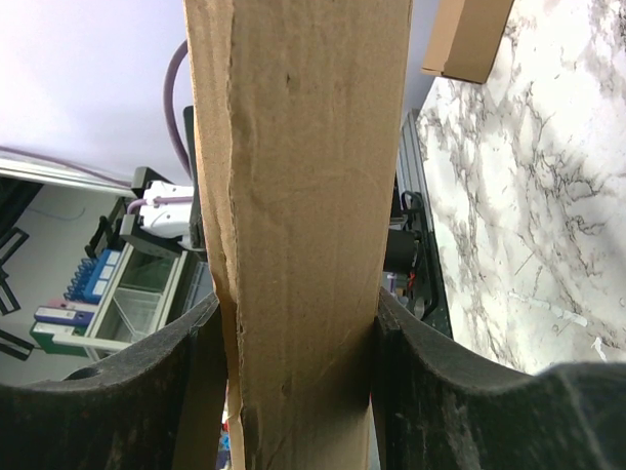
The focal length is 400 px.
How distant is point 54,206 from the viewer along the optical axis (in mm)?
2676

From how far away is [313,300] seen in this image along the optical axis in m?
0.095

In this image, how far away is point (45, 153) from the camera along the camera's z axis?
2.902 ft

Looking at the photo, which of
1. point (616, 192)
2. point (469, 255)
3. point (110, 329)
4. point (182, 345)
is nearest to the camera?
point (182, 345)

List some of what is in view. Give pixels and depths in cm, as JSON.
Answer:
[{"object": "cardboard wall", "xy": [296, 197], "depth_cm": 8.5}]

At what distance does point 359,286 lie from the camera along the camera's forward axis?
0.103 m

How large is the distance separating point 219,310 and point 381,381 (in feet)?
0.157

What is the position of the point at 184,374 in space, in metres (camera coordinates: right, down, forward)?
(-0.026, 0.028, 0.082)

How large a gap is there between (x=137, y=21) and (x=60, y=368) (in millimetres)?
2197

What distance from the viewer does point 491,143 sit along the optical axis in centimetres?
42.4

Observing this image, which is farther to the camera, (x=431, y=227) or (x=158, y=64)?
(x=158, y=64)

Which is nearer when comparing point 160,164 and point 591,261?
point 591,261

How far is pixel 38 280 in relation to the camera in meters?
2.384

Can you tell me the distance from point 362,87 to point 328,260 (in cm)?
3.9

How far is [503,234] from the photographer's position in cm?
37.2

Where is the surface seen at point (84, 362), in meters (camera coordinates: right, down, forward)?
(-1.259, 0.703, 2.208)

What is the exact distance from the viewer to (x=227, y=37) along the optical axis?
7.0 cm

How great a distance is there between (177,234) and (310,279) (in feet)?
1.525
